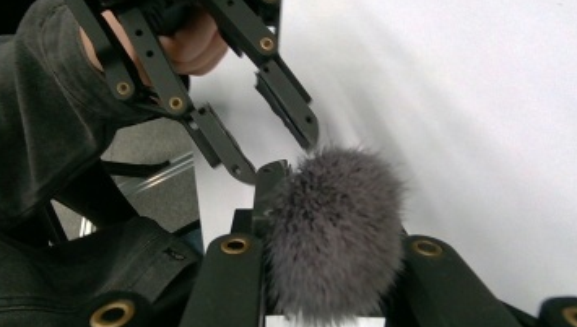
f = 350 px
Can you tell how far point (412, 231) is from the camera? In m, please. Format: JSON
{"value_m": 0.206}
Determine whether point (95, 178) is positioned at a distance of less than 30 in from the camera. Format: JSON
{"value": true}
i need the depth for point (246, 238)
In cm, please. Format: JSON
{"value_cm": 7.5}
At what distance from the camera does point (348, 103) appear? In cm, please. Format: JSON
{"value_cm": 28.4}
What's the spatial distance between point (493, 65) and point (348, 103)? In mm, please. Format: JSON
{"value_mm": 103}
